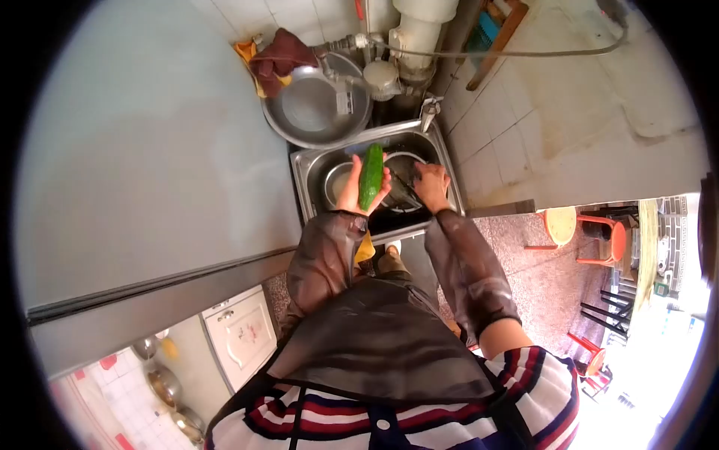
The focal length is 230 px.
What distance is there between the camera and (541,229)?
1.324 metres

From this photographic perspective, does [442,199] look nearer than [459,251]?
No

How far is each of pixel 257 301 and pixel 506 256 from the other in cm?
163.2

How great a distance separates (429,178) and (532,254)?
1.363m

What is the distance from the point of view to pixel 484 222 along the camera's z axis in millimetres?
1338

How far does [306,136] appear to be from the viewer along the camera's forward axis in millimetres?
636

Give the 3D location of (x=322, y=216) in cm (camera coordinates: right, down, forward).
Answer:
(-7.8, -2.6, 40.9)

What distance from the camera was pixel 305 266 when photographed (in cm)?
38.8

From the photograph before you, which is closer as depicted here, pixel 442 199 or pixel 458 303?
pixel 458 303

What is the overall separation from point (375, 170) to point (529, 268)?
1527 millimetres

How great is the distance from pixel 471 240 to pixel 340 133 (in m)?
0.516

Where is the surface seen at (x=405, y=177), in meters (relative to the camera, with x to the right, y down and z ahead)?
(0.134, -0.179, 0.762)

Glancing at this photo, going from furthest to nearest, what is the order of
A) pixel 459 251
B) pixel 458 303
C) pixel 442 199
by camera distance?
pixel 442 199 > pixel 459 251 > pixel 458 303

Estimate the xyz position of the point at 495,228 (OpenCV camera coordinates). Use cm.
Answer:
(83.8, -1.3, 133.0)

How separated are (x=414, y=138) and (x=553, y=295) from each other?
1.698m

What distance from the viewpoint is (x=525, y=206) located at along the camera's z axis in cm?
36.0

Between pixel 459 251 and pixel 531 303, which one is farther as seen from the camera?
pixel 531 303

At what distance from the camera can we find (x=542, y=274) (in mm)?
1328

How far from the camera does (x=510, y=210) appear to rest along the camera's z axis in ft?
1.365

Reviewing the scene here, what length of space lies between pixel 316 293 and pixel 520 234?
4.876 ft

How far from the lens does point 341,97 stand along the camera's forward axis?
702 millimetres

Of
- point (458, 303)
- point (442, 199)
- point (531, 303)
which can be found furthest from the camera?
point (531, 303)

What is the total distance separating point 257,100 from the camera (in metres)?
0.488
